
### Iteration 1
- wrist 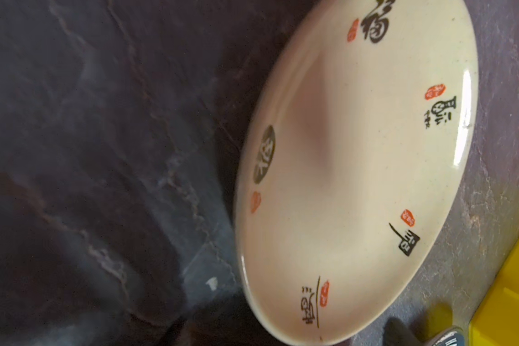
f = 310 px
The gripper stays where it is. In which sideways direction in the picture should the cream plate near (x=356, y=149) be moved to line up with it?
left
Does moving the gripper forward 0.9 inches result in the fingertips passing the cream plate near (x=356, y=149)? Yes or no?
no

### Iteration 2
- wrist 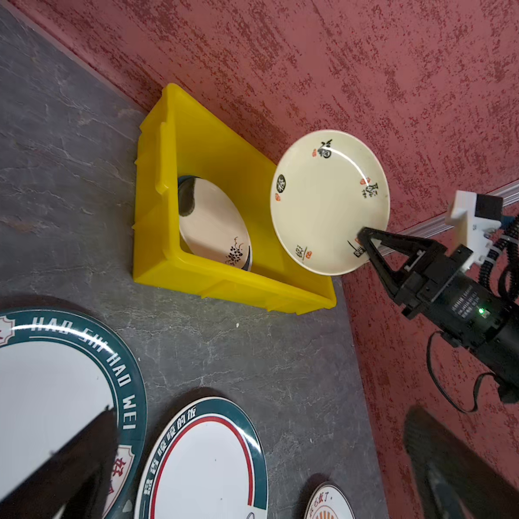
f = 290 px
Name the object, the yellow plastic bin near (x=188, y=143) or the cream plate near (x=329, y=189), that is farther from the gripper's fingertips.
the yellow plastic bin
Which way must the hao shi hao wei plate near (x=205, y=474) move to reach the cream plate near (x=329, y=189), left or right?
right
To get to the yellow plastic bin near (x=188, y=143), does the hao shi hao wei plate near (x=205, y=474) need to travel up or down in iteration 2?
up
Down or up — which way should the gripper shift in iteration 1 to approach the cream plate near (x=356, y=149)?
up
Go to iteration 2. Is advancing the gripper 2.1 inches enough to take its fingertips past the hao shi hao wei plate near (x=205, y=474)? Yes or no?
no
